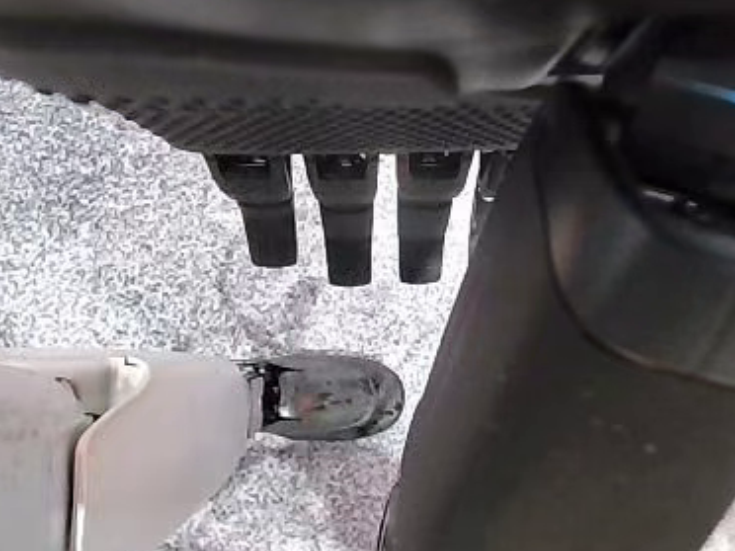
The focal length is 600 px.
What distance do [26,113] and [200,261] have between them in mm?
191

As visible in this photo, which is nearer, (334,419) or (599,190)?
(599,190)

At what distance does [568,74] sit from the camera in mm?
62

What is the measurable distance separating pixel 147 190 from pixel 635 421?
20.29 inches

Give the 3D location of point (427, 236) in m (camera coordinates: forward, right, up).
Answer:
(0.182, 0.018, 0.012)

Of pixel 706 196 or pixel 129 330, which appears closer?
pixel 706 196

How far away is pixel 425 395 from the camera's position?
0.243 feet

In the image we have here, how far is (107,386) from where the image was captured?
193mm

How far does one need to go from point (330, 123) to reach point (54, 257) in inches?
18.61

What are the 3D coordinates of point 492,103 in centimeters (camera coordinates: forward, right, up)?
(8.3, 1.7, 2.3)

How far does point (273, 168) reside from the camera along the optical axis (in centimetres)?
13.9

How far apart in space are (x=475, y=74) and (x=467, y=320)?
26 mm

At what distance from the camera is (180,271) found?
0.505m

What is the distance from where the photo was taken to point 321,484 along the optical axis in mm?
484

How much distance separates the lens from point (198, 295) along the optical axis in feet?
1.649

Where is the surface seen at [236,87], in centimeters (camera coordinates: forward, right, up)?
(6.8, -1.5, 2.1)

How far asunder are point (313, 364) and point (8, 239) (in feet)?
0.873

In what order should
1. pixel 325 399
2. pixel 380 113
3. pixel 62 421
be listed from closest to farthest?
pixel 380 113, pixel 62 421, pixel 325 399

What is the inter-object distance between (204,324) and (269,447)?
0.116m

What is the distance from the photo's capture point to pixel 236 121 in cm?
9.2

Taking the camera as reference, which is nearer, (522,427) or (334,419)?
(522,427)

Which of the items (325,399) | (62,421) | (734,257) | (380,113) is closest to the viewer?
(734,257)

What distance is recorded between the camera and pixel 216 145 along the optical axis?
0.103m
